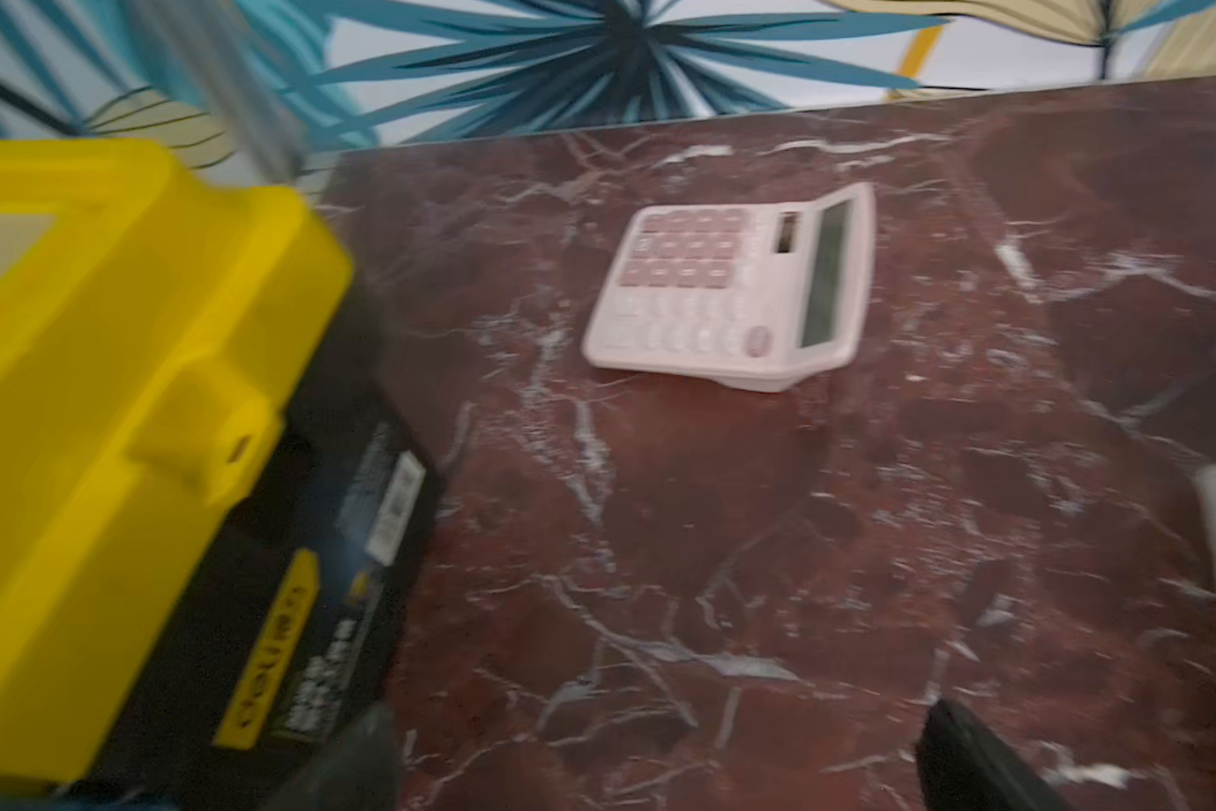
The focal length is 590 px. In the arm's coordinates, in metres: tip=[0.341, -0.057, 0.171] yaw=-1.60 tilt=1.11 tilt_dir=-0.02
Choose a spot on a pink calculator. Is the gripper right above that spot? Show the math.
Pink calculator: pixel (741, 286)
Spot straight below the gripper: (671, 801)
Error right in the picture ~ 0.042 m
Error up in the picture ~ 0.217 m
Picture right, in the arm's axes = (cos(yaw), sin(yaw)) = (cos(-1.60), sin(-1.60)) = (-0.029, -1.000)
Picture up, in the arm's axes = (-sin(yaw), cos(yaw)) = (1.000, -0.029)
Move = error right * picture right + error up * picture up = 0.042 * (-0.029, -1.000) + 0.217 * (1.000, -0.029) = (0.216, -0.048) m
New position = tip + move = (0.341, -0.057) + (0.216, -0.048) = (0.557, -0.105) m
Length of the move = sqrt(0.216**2 + (-0.048)**2) = 0.221 m
Lined up (within 0.02 m)? 0.221 >= 0.02, so no
